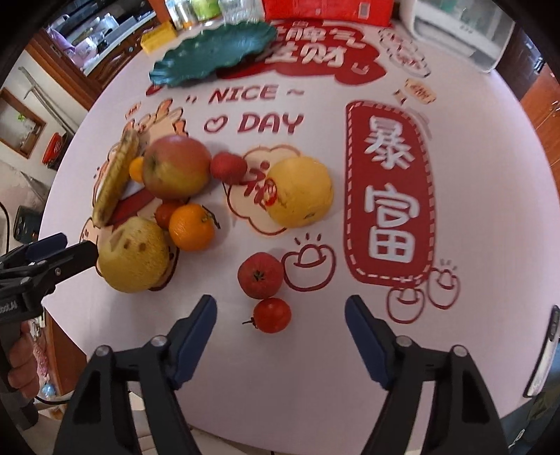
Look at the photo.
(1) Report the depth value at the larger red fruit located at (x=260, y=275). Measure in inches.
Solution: Approximately 5.9 inches.
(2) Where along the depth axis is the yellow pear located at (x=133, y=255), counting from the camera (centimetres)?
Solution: Its depth is about 13.7 centimetres.
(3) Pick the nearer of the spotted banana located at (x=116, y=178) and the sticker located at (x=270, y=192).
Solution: The sticker is closest.
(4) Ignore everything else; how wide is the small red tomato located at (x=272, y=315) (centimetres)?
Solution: 2.9 centimetres or so.
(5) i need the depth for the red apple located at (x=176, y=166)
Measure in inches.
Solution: Estimated at 6.0 inches.
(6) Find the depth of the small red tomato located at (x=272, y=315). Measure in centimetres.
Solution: The depth is 14.8 centimetres.
